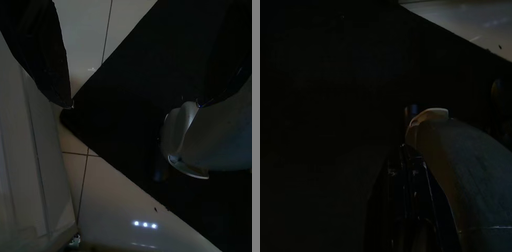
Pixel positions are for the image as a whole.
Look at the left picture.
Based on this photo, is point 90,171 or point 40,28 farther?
point 90,171

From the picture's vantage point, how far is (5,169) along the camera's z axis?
294 millimetres

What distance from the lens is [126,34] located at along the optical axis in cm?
71.8

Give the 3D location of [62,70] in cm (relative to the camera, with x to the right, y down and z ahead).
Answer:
(-2.8, -2.4, 9.2)

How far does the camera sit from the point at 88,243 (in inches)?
22.79

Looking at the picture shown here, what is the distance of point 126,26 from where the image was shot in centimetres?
72.7

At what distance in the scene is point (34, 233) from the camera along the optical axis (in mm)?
287

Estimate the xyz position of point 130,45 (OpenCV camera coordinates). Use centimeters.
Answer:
(1.5, -27.2, 70.7)

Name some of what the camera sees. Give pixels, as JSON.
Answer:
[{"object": "black mat", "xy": [170, 68]}]

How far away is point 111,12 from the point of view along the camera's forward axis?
74.1 cm

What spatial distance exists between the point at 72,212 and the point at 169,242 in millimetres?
282

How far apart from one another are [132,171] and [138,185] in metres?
0.044

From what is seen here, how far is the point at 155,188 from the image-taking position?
0.604m

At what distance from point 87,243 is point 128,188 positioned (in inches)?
7.53

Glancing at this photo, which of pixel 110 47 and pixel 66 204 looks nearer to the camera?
pixel 66 204

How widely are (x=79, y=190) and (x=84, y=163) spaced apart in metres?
0.079

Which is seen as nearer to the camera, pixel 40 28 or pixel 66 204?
pixel 40 28

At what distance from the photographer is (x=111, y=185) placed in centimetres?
60.7
